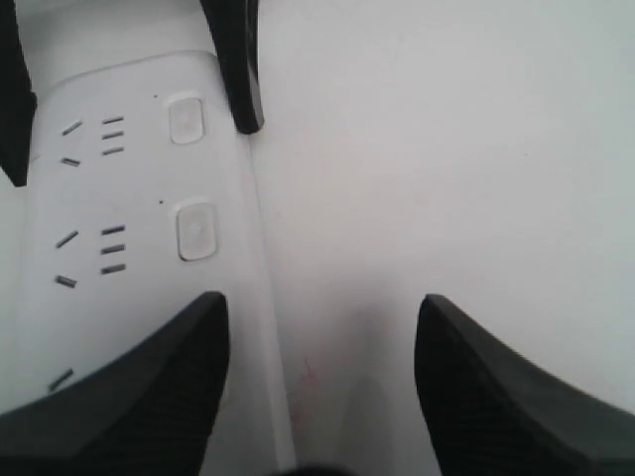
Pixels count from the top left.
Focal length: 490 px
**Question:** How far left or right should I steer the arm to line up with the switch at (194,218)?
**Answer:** left by 1.5 inches

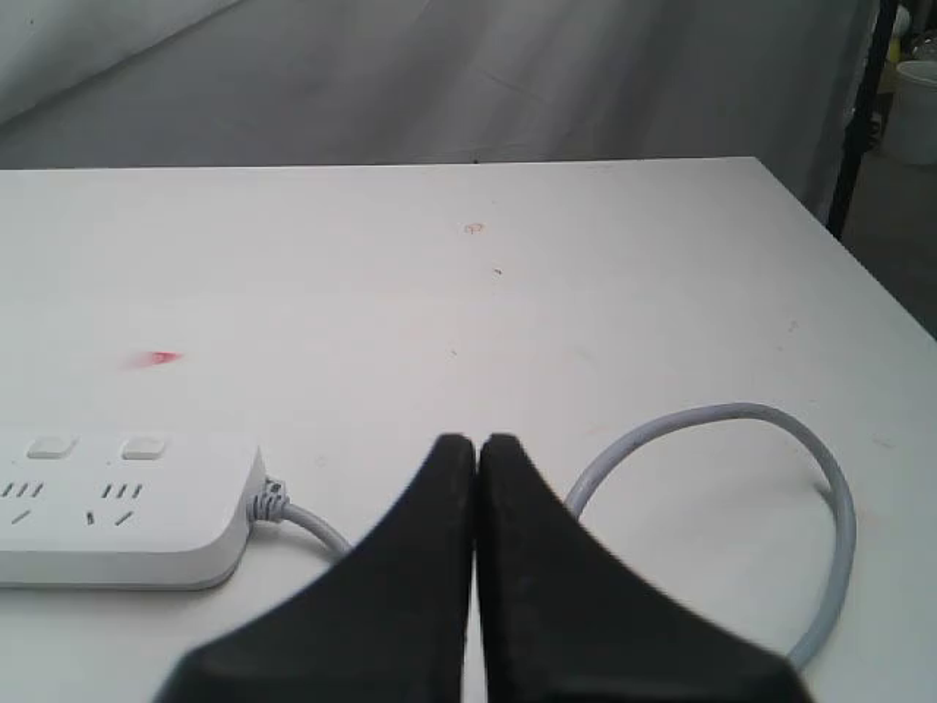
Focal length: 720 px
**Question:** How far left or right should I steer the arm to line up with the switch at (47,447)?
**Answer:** left by 7.5 inches

